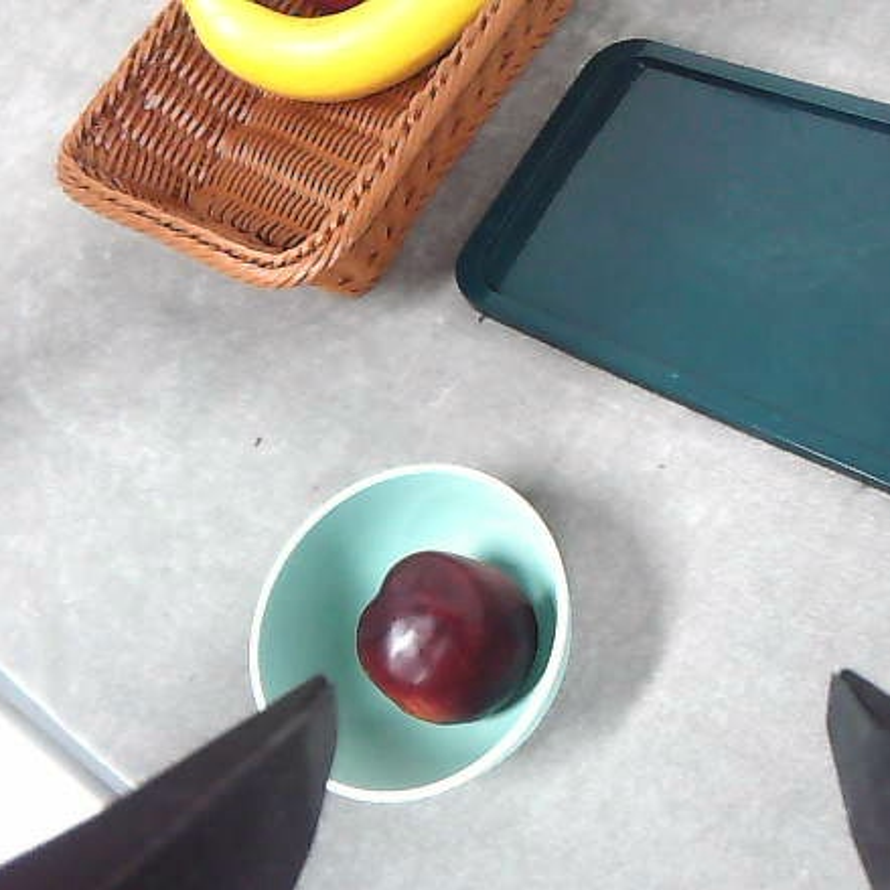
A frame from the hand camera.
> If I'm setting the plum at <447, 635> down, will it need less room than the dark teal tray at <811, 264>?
Yes
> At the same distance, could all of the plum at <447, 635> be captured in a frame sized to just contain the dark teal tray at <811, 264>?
Yes
